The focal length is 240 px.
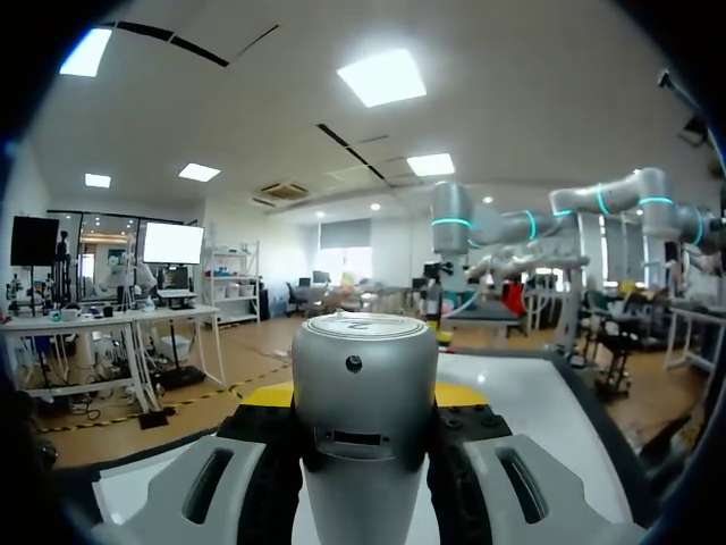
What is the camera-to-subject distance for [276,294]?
5.492 meters

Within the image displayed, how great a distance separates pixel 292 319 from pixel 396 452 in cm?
559.2

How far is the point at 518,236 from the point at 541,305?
4.495 metres

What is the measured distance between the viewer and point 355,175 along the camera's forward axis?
11.829 feet

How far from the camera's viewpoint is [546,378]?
17.94 inches

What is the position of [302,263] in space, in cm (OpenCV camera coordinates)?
(-173.5, -44.3, 611.7)

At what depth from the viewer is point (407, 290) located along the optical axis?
4.885m

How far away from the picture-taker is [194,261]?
182.3 centimetres

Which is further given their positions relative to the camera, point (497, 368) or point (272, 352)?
point (272, 352)

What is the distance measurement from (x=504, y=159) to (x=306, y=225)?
491.7 centimetres

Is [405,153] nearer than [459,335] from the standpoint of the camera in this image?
Yes

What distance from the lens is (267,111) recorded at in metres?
1.806

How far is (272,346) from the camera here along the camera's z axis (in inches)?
124.41

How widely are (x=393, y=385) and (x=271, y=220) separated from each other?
600.6 centimetres

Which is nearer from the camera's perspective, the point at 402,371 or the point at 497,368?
the point at 402,371

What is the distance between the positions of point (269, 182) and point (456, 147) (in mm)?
3009

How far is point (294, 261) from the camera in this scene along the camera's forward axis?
591.5 cm

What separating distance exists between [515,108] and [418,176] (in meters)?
2.137

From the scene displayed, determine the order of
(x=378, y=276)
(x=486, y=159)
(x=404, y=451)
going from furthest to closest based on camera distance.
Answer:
(x=378, y=276) → (x=486, y=159) → (x=404, y=451)

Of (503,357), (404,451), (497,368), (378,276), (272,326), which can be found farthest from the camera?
(378,276)

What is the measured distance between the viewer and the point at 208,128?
5.950 ft

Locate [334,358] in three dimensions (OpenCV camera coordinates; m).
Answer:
(-0.010, 0.023, 0.069)

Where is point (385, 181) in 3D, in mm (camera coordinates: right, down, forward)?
(279, -1700, 3845)
